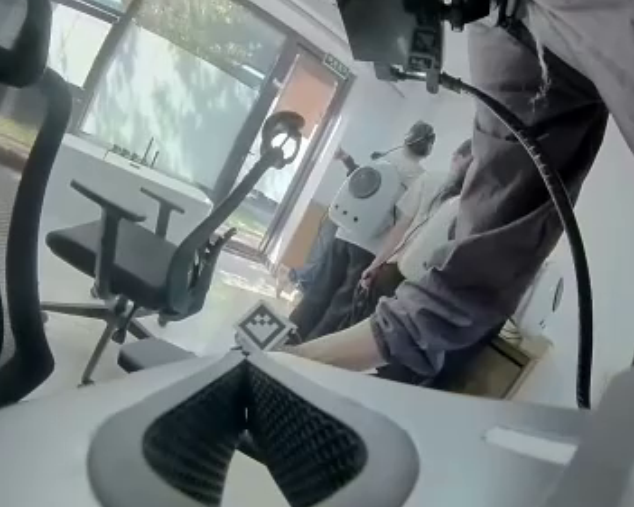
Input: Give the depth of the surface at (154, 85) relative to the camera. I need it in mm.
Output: Roughly 2051 mm.
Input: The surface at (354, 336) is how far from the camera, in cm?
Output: Roughly 42.7 cm.
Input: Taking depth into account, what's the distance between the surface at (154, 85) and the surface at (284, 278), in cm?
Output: Roughly 247.4 cm.
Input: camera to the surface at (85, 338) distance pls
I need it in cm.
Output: Roughly 85.8 cm.
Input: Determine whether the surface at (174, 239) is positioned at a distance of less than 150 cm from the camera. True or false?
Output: False.
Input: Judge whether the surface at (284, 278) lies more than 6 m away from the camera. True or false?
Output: False.
